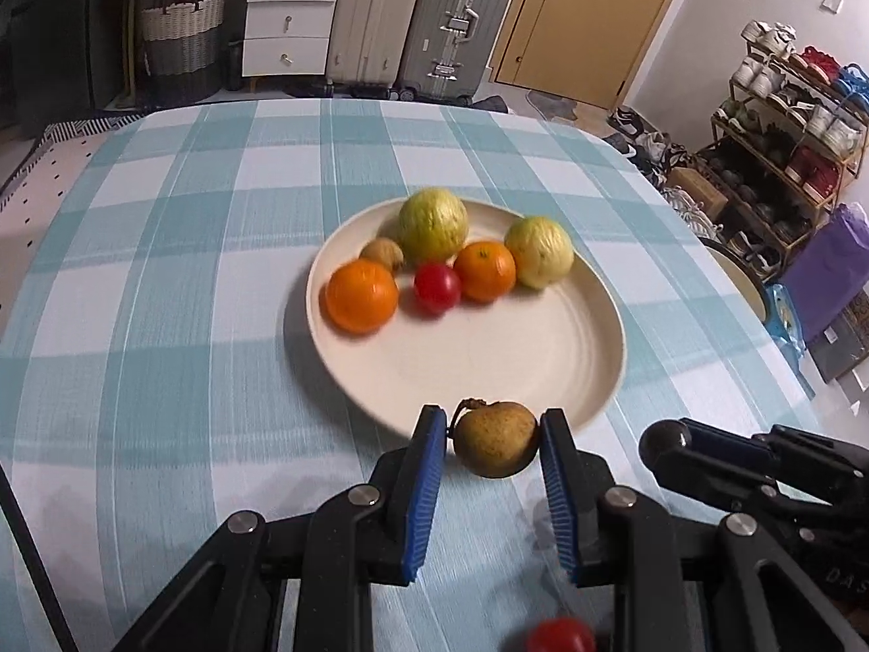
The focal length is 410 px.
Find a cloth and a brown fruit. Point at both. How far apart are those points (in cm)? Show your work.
Cloth: pixel (460, 615), depth ≈ 16.1 cm
Brown fruit: pixel (495, 436), depth ≈ 12.2 cm
Difference in the image plane ≈ 11.4 cm
Depth difference = 16.1 - 12.2 = 3.9 cm
Distance = √(difference in the image plane² + depth difference²) = √(11.4² + 3.9²) = 12.0 cm
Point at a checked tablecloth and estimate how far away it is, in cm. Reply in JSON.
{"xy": [173, 295], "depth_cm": 21.8}
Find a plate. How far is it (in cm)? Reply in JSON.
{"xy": [460, 362], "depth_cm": 25.9}
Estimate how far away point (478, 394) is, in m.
0.248
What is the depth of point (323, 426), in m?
0.206
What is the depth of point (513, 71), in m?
2.149
